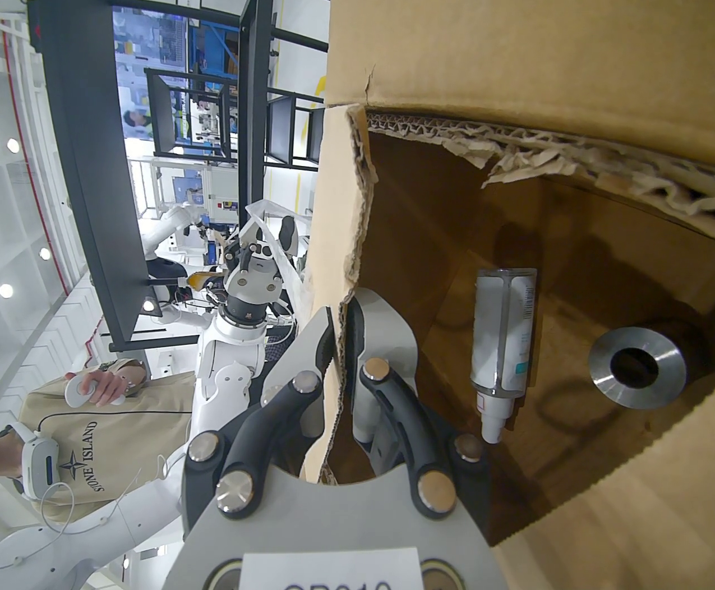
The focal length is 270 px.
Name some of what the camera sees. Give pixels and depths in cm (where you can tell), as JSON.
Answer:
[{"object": "bottle", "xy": [503, 334], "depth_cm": 18.9}, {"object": "steel ring", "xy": [637, 369]}]

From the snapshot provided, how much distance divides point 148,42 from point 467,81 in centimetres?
372.6

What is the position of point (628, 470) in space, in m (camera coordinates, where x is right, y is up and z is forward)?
(0.166, -0.108, 0.153)

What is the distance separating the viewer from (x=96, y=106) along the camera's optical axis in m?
0.50

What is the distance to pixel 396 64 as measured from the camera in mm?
83

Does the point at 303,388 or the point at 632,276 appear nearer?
the point at 303,388

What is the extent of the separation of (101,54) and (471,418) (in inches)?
37.28

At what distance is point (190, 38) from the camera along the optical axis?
2.12m

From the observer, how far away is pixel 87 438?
2.137ft

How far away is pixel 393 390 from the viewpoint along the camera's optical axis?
0.07 meters

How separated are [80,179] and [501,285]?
0.69 meters

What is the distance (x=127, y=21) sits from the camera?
6.888ft

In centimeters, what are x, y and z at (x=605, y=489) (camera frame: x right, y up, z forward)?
(16.2, -12.7, 16.5)

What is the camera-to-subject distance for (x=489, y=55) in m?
0.06

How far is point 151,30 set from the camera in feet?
7.12

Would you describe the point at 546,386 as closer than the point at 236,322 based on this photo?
Yes

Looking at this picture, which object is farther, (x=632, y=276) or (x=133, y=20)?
(x=133, y=20)

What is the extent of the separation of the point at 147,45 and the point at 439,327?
3.70 metres
